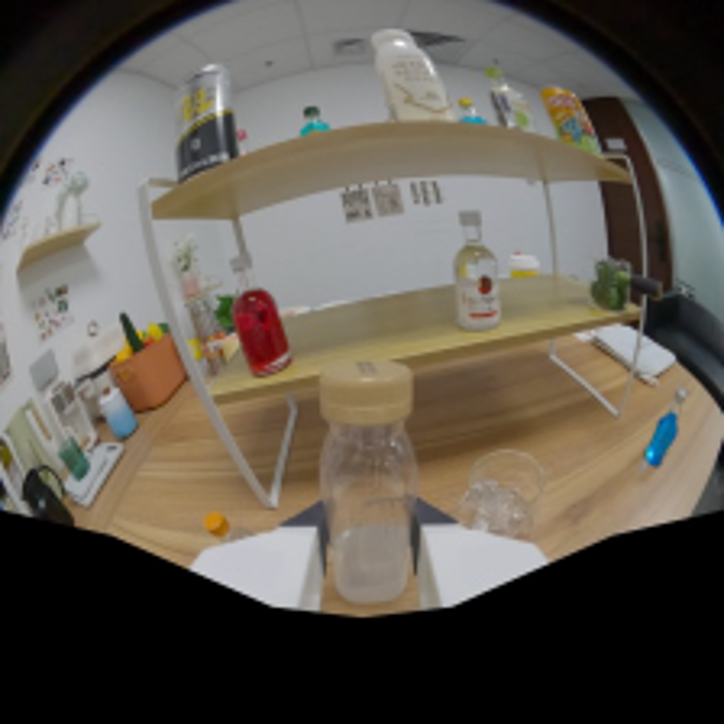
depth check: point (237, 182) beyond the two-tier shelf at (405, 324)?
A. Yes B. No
B
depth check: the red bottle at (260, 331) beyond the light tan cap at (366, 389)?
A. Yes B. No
A
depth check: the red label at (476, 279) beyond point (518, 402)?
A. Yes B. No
B
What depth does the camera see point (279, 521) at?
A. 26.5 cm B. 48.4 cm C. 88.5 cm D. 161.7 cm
A
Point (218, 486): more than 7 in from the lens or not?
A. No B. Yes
B
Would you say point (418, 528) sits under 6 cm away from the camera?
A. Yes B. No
B
